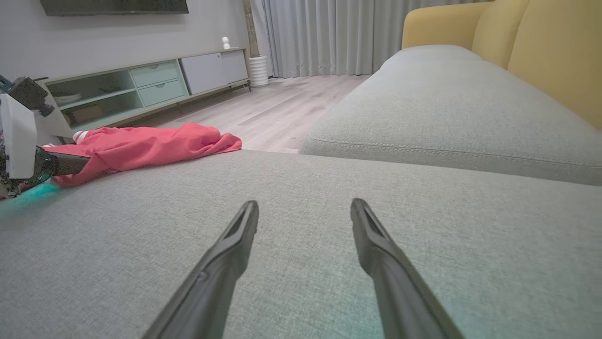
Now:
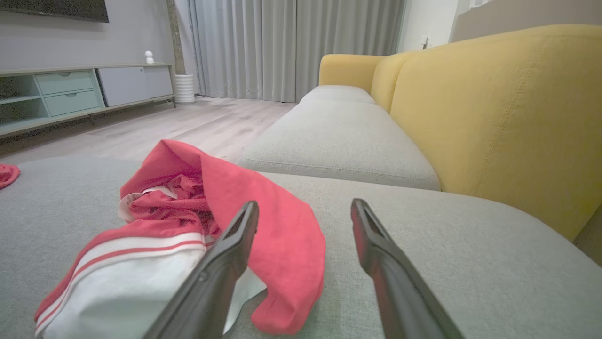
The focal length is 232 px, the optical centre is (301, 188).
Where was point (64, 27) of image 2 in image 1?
[151, 22]
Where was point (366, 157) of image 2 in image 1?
[498, 130]
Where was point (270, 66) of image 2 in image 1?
[344, 36]
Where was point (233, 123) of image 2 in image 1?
[304, 101]
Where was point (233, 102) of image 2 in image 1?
[305, 80]
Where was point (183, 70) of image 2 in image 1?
[257, 53]
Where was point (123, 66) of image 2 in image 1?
[202, 54]
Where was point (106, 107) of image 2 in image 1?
[190, 95]
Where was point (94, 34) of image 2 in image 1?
[177, 26]
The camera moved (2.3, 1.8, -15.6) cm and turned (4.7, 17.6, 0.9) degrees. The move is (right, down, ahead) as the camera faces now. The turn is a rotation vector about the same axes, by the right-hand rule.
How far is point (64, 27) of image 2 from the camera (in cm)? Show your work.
In image 1: (151, 22)
Lens distortion: too large to triangulate
Depth by eye ≈ 182.2 cm
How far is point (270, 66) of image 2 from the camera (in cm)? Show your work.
In image 1: (344, 36)
Lens distortion: small
Corrected for the turn = (344, 36) rotated by (-4.7, -17.6, -0.9) degrees = (270, 63)
Parallax in y = 63 - 66 = -3 px, too small to triangulate
Depth by eye ≈ 358.9 cm
